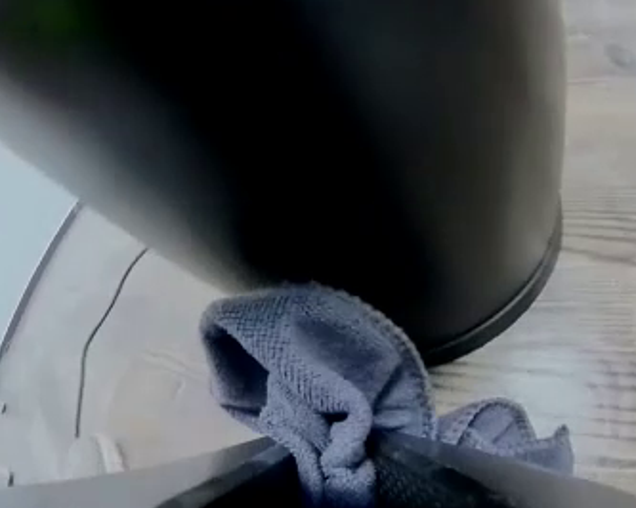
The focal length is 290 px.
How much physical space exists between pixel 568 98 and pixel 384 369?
263 millimetres

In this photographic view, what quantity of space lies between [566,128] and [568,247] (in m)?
0.108

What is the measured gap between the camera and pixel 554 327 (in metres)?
0.109

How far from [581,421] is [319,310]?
122 mm

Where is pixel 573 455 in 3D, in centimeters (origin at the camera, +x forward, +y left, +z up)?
(7.5, -10.6, -8.1)

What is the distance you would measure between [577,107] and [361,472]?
281mm

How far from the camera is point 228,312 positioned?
0.090 m

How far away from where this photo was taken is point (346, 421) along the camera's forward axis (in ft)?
0.272

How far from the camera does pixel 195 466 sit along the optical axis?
64 millimetres

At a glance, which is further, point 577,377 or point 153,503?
point 577,377

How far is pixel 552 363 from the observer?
101 millimetres

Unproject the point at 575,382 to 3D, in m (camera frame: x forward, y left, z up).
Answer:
(0.091, -0.113, -0.054)

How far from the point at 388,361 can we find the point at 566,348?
9.1cm

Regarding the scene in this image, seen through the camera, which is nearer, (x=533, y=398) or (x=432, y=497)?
(x=432, y=497)

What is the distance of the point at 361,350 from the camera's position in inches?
3.56

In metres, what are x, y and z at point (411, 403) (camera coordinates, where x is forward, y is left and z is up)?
(0.091, -0.033, -0.053)

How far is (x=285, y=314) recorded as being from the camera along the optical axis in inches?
3.50

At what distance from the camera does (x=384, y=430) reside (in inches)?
3.45

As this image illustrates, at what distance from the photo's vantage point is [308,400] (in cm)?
8.3

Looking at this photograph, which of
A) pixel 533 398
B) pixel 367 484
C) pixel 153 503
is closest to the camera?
pixel 153 503

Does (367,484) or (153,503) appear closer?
(153,503)

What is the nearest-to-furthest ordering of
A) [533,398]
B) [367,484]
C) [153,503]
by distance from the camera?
[153,503] → [367,484] → [533,398]

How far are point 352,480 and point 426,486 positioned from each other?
2.9 centimetres
